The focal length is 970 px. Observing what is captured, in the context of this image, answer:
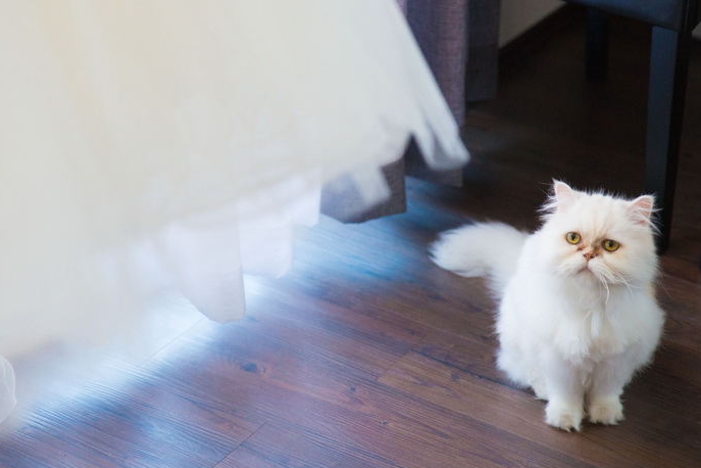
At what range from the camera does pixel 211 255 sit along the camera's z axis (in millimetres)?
1280

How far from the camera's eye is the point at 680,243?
1558 millimetres

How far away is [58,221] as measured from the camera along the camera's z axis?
115 centimetres

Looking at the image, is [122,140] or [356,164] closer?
[122,140]

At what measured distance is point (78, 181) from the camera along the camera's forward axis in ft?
3.78

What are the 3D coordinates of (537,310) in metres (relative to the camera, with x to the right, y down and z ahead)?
(0.22, 0.09, 1.15)

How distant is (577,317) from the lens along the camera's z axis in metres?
1.13

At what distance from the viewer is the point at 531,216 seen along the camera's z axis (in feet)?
5.34

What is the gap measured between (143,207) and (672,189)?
80 centimetres

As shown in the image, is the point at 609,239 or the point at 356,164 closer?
the point at 609,239

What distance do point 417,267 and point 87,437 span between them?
1.87 feet

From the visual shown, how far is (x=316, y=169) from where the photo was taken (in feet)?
4.74

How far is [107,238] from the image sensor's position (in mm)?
1202

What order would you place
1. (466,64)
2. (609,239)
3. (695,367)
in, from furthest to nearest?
(466,64)
(695,367)
(609,239)

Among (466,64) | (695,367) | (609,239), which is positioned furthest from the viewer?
(466,64)

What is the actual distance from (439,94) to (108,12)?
1.92 ft

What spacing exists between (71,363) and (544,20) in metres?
1.41

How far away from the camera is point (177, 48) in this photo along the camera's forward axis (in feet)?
3.94

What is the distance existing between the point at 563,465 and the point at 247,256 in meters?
0.53

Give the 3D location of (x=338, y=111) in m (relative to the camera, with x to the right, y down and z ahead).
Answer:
(-0.02, -0.18, 1.43)

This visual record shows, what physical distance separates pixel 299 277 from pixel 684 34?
2.17ft

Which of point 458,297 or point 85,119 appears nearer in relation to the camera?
point 85,119

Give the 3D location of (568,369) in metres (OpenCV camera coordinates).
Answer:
(0.26, 0.16, 1.17)
